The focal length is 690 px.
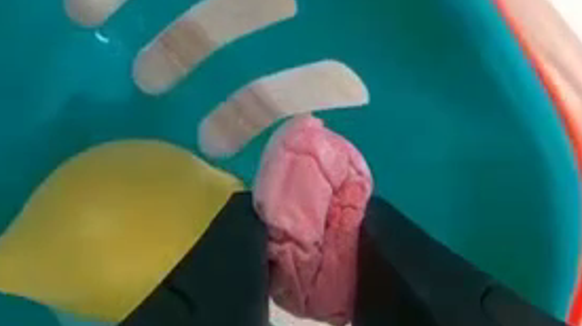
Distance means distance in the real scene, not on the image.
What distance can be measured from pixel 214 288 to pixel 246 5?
11.9cm

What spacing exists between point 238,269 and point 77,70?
122 mm

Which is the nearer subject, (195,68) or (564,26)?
(195,68)

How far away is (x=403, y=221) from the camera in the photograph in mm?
96

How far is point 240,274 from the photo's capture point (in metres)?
0.079

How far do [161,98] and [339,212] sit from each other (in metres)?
0.110

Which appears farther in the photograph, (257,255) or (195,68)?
(195,68)

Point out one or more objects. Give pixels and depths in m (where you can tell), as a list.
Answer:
- yellow lemon (113, 248)
- small pink bumpy fruit (312, 233): 0.092 m

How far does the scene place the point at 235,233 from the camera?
0.091m

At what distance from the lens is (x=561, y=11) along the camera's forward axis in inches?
10.00

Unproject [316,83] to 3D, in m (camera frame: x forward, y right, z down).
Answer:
(0.182, 0.006, -0.021)

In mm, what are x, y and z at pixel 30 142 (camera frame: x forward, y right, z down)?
(182, -70, -5)

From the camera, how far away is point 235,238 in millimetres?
89

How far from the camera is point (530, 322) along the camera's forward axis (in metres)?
0.068

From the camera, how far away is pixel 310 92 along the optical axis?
183 millimetres

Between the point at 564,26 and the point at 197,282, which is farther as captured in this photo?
the point at 564,26

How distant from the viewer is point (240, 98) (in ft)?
0.628
